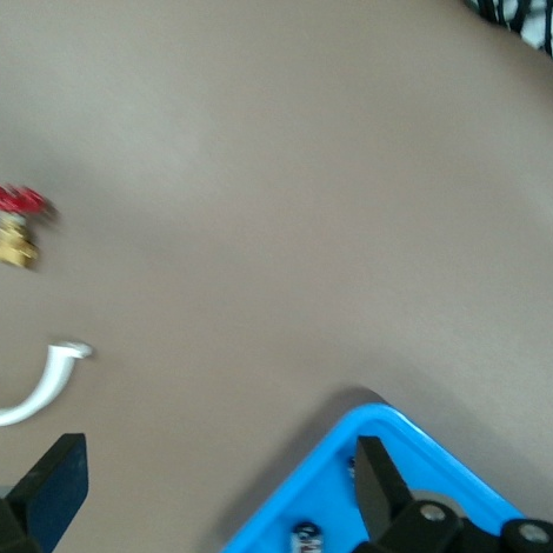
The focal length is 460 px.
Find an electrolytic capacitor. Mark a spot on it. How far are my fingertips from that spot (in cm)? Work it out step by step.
Where the fingertips would meet: at (221, 459), depth ≈ 16.4 cm
Electrolytic capacitor: at (307, 544), depth ≈ 43.0 cm
Forward = object depth - fingertip depth = 43.0 - 16.4 = 26.6 cm
Right of the fingertips ≈ 6.5 cm
Down from the fingertips ≈ 18.2 cm
Total distance = √(forward² + right² + down²) = √(26.6² + 6.5² + 18.2²) = 32.9 cm
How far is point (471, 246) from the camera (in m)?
0.43
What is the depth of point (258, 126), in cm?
43.3
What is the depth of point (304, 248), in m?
0.44
